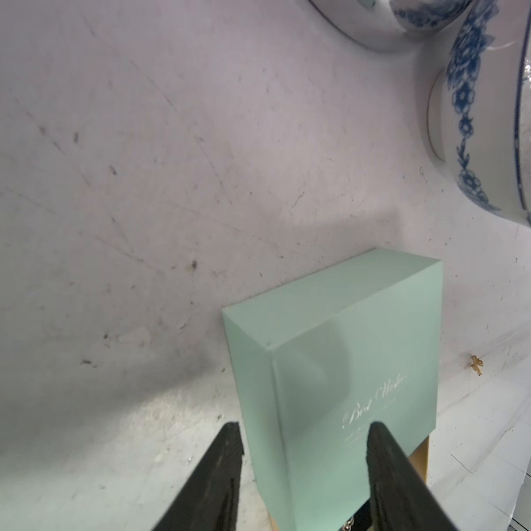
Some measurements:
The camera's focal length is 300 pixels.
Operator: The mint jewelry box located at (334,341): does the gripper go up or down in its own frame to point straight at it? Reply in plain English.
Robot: Move up.
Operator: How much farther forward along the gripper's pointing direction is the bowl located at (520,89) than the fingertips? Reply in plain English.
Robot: Roughly 5.5 centimeters ahead of the tips.
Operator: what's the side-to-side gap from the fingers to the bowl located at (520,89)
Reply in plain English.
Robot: Around 7.9 centimeters right.
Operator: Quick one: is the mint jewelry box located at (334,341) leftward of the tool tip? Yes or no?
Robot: no
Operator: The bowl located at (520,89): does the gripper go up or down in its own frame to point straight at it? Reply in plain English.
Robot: You'd move up.
